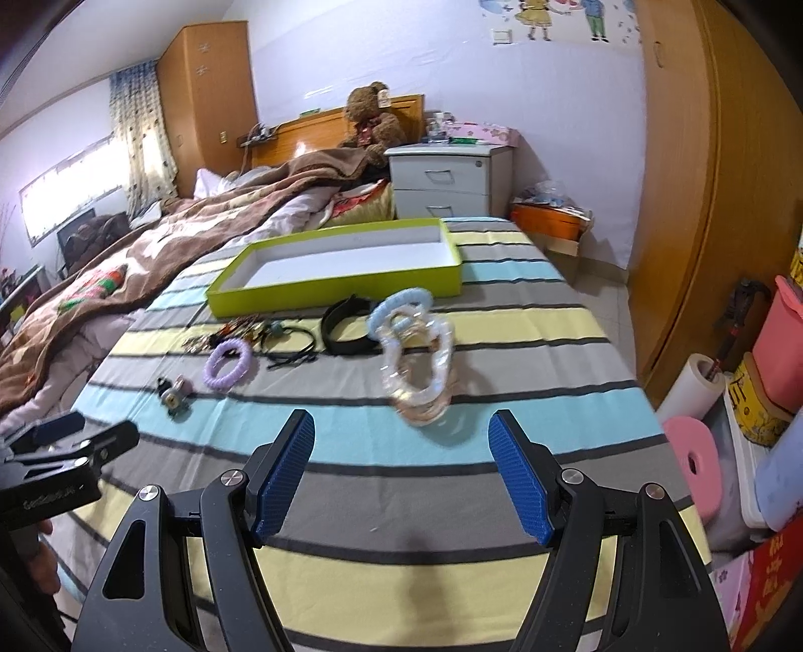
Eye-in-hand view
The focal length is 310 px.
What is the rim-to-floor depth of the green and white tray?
3.1 centimeters
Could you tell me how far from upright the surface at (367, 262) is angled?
89 deg
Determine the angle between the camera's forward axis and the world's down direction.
53 deg
